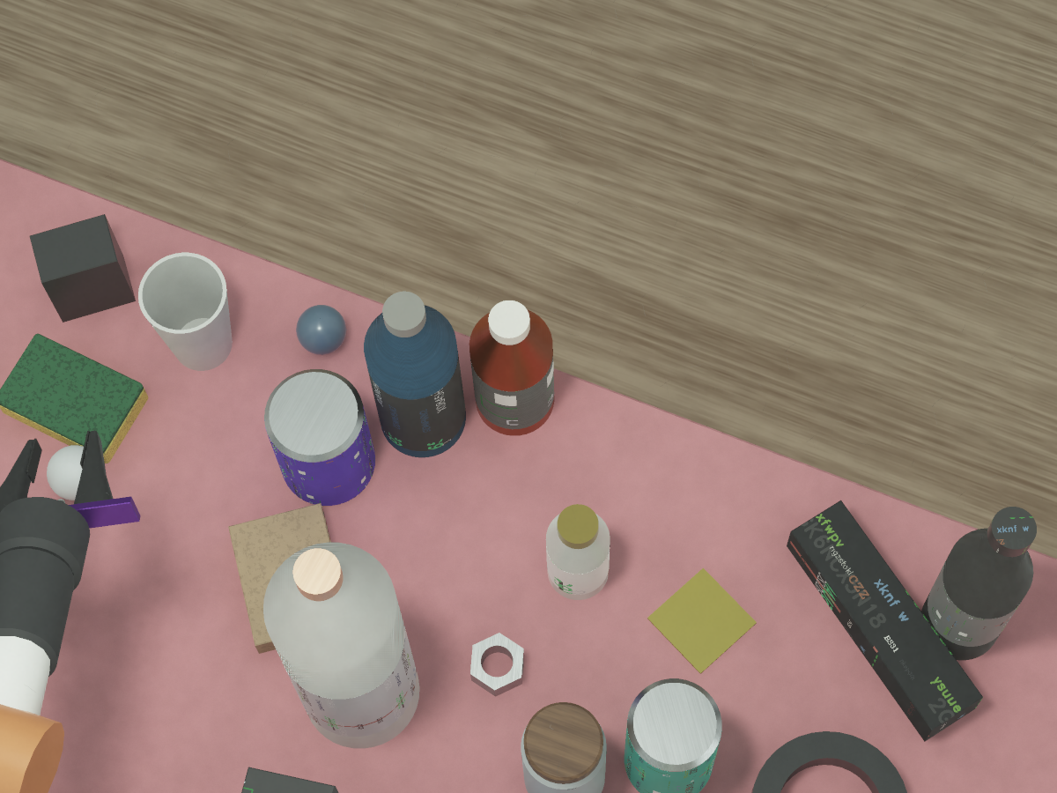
Query: Find the distance between the can @ (672, 737) and the box @ (82, 268). Tell me briefly.
Result: About 0.59 m.
Query: Ignore everything else; how wide is the box @ (82, 268)? Answer in a sentence.
Result: I'd say 0.07 m.
Query: Looking at this photo, what's the depth of the box @ (82, 268)? Answer in a sentence.
Result: The depth is 1.75 m.
Query: How far is the can @ (672, 737) from where the picture was taken? Answer in a sentence.
Result: It's roughly 1.57 m from the lens.
